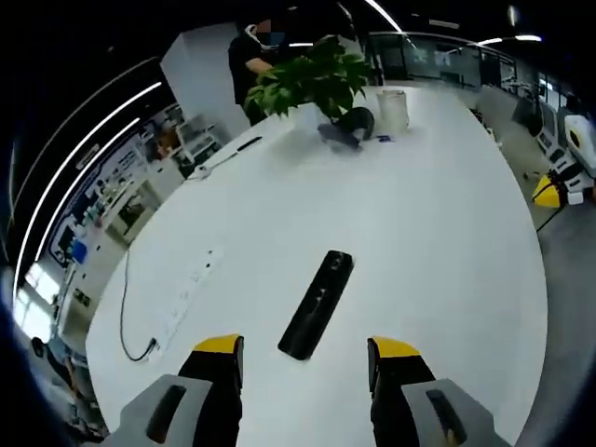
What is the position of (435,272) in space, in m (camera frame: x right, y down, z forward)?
(0.170, 0.044, 0.222)

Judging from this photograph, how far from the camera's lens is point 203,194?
571mm

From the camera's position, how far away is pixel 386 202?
0.324 m

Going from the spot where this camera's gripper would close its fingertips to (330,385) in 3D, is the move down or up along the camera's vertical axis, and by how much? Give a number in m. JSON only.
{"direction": "down", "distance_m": 0.115}

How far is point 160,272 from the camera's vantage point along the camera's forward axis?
0.395 m

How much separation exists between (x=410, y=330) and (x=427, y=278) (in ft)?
0.238

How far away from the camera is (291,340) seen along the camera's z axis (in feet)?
0.702

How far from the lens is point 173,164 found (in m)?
1.873

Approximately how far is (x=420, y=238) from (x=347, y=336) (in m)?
0.174

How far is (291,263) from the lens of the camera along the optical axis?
0.990 ft

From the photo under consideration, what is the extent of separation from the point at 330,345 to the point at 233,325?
0.146m

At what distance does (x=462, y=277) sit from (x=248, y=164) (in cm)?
63.7

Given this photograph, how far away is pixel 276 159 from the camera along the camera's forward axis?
549 millimetres

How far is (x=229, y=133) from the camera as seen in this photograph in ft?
7.664

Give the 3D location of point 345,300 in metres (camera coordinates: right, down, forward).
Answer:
(0.048, 0.078, 0.241)

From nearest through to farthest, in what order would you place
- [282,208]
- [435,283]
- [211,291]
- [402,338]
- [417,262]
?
1. [402,338]
2. [435,283]
3. [417,262]
4. [211,291]
5. [282,208]

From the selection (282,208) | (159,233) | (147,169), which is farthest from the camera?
(147,169)

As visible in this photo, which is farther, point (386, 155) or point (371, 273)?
point (386, 155)

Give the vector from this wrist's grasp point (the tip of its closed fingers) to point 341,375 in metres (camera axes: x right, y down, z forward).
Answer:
(0.040, 0.104, 0.058)

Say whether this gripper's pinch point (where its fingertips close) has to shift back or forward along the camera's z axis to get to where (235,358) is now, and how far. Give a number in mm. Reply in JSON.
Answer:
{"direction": "back", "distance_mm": 49}

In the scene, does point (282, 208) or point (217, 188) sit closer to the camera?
point (282, 208)

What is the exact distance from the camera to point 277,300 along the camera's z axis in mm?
268

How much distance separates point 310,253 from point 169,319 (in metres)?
0.312

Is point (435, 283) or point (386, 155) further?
point (386, 155)

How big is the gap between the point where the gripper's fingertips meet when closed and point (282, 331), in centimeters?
13.6

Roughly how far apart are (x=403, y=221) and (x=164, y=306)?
1.610ft

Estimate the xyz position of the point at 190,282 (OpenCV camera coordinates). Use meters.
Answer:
(-0.236, 0.087, 0.339)
